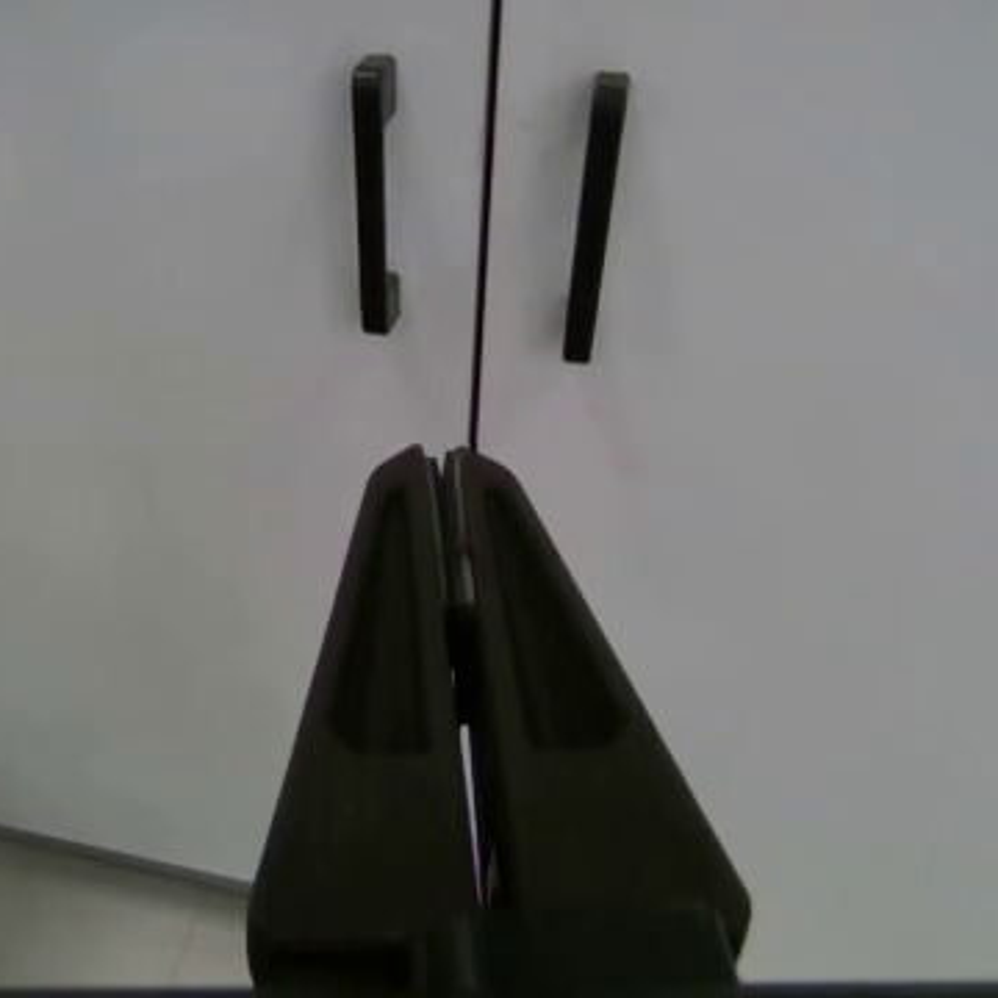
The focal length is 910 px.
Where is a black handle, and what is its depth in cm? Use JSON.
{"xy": [614, 81], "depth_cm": 28.4}
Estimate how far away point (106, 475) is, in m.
0.469
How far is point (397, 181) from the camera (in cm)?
33.9
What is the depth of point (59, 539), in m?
0.508
